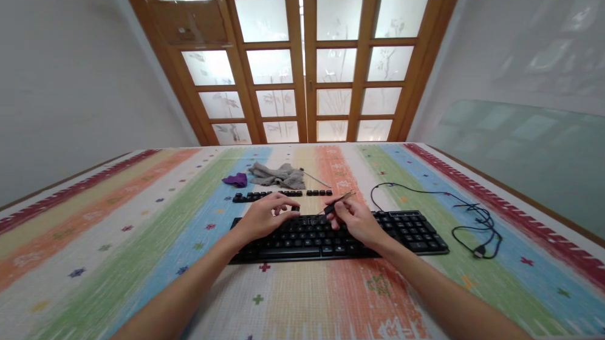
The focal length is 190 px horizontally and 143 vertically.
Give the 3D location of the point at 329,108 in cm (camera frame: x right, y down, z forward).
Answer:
(30.3, -92.1, 212.8)

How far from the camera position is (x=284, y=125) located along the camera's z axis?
2297mm

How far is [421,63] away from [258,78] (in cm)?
160.0

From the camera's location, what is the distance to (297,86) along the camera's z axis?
2024 mm

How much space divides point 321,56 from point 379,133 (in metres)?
1.237

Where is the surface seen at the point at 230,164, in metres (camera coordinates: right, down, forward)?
(-0.287, -0.028, 0.764)

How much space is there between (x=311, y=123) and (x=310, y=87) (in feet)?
1.629

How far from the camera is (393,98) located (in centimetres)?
205.6

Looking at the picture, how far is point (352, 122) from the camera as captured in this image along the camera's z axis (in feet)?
7.315

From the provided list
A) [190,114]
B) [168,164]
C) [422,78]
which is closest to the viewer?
[168,164]

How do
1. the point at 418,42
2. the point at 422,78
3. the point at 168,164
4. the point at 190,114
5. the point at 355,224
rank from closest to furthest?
the point at 355,224
the point at 168,164
the point at 418,42
the point at 422,78
the point at 190,114

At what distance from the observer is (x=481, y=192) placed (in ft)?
1.758

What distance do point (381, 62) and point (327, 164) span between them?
185.5 cm

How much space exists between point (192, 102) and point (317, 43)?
1448 millimetres

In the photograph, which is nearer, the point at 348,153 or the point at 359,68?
the point at 348,153

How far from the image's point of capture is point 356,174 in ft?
2.141

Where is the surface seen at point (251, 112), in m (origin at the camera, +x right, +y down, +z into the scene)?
(-0.578, -0.863, 2.173)

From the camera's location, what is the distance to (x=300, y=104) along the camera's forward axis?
2.121 metres

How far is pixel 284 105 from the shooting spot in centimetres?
216.2

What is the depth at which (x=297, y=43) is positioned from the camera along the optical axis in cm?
171.7

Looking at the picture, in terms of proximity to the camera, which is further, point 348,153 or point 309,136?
point 309,136

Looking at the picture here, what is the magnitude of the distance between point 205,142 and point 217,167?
1929mm

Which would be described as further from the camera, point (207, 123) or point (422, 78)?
point (207, 123)
